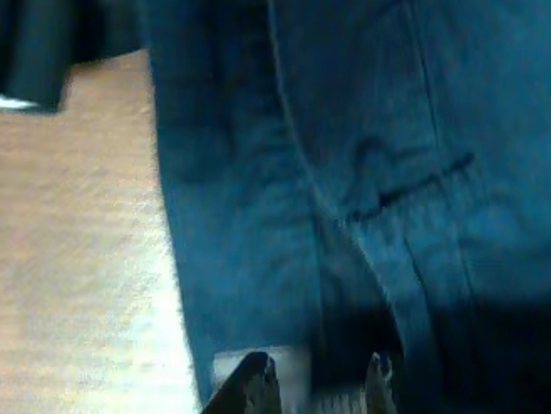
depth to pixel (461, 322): 15.8 centimeters.
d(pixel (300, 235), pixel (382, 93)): 4.7 centimeters.
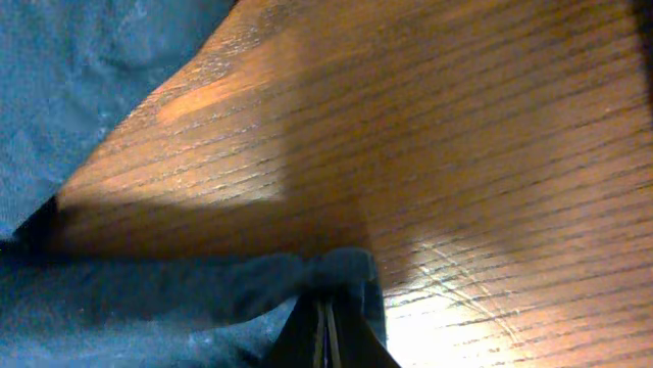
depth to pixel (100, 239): 10.6 centimeters.
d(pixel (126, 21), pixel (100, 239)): 6.7 centimeters.
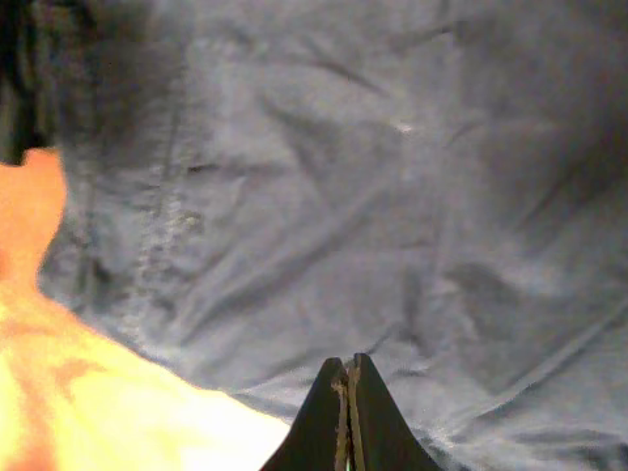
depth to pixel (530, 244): 16.0 centimeters.
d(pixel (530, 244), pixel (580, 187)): 2.7 centimeters.
